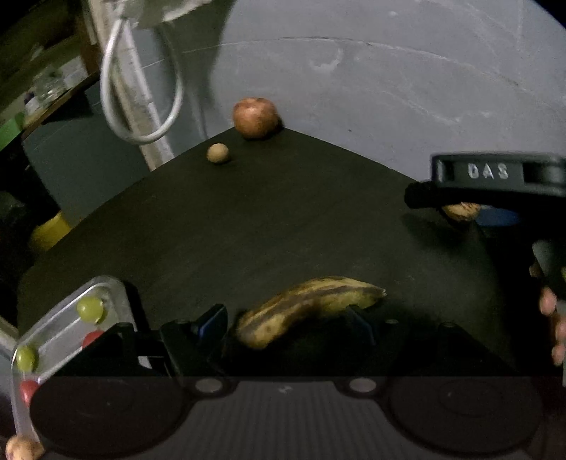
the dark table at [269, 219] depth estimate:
0.25m
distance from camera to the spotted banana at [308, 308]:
0.16m
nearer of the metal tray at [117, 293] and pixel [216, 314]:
Pixel [216, 314]
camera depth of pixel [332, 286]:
0.16m
